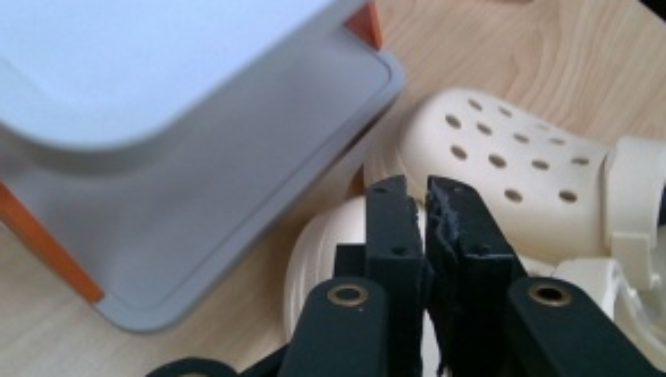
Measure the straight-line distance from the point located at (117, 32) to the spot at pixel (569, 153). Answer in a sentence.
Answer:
The direct distance between the point located at (117, 32) and the spot at pixel (569, 153) works out to 232 millimetres.
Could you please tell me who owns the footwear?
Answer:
I'm sorry, but I can't tell from the photo who owns it.
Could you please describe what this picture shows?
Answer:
A black gripper is held over a pair of cream-coloured clogs with holes in them, next to a grey and white tiered rack with orange supports, all on a wood-grain surface.
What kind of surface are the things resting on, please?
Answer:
They are resting on a light brown surface with a wood-grain pattern.
